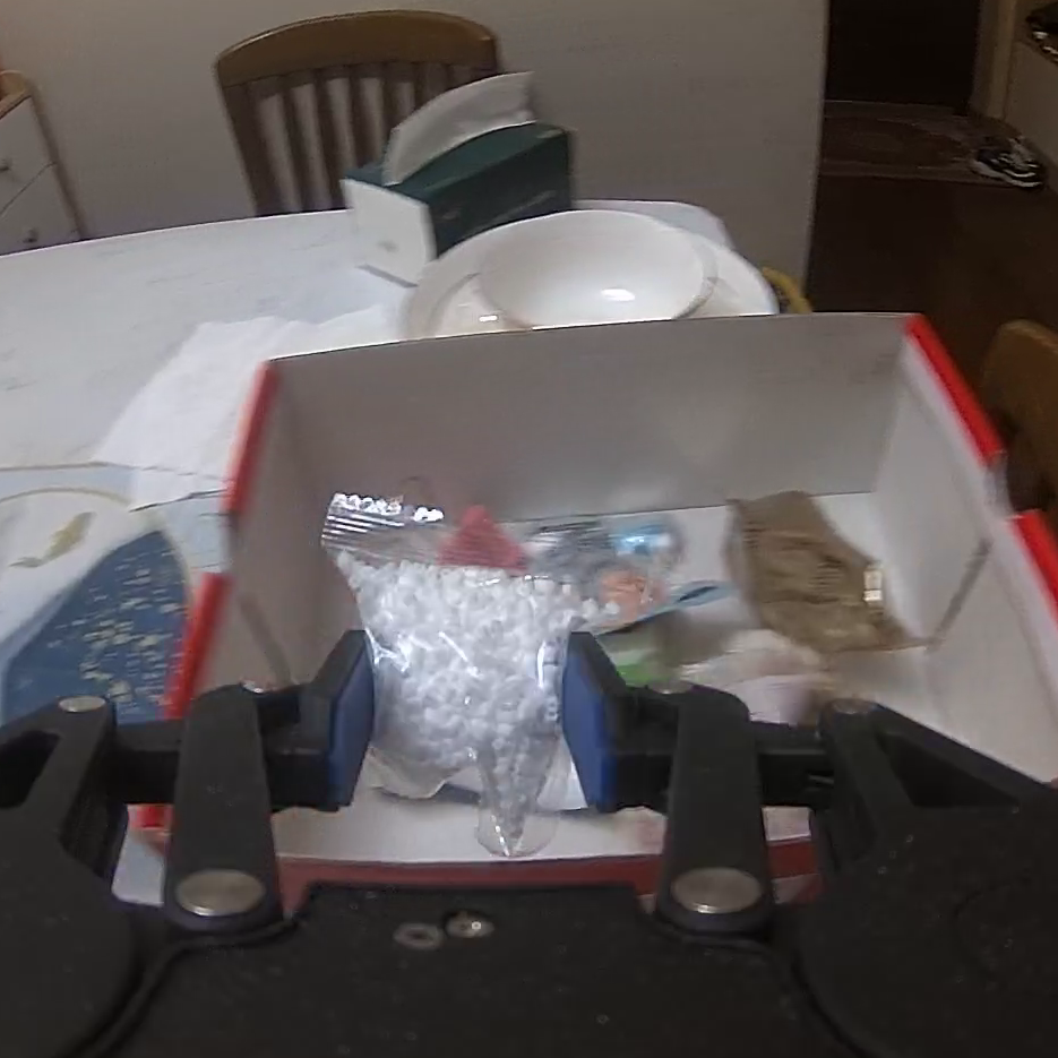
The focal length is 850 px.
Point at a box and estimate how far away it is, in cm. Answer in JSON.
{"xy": [512, 172], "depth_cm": 55.6}
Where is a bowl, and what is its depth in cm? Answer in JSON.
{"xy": [561, 269], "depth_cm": 43.7}
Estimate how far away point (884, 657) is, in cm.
32.2
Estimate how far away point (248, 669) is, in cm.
27.9
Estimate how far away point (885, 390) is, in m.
0.34
